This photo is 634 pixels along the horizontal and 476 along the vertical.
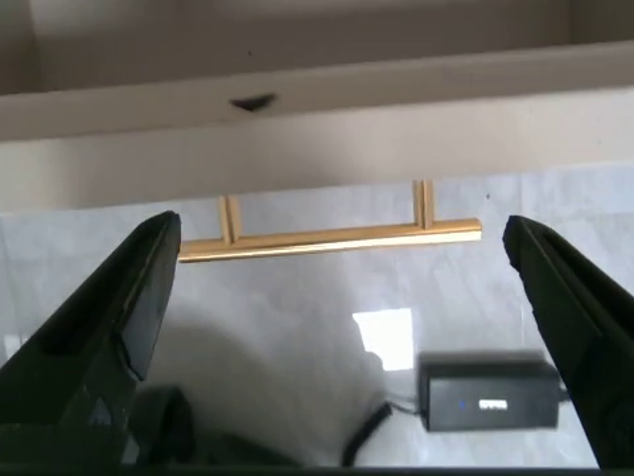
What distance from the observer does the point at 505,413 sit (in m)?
0.675

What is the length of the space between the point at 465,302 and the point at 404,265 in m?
0.116

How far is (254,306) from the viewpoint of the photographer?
2.266ft

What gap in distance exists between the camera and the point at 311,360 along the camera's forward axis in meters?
0.702

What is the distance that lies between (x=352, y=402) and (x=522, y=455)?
29.9 centimetres

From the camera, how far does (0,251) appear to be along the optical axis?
71.5 cm

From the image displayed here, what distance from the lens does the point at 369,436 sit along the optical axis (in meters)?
0.723

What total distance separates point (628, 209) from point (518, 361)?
0.934 feet

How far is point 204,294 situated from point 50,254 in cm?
27.5

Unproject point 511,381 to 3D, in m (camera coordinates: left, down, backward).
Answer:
(-0.299, 0.220, -0.664)

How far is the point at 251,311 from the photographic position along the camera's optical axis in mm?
690

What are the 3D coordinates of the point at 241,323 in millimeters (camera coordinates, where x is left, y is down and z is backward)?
(122, 136, -693)

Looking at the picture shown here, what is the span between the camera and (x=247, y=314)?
691mm

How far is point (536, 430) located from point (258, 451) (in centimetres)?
45.7

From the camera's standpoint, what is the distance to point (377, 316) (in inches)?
26.95

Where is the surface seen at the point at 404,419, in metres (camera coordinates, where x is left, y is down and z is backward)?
(-0.146, 0.301, -0.718)

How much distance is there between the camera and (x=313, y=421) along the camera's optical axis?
28.43 inches

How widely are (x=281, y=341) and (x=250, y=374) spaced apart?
0.079 meters
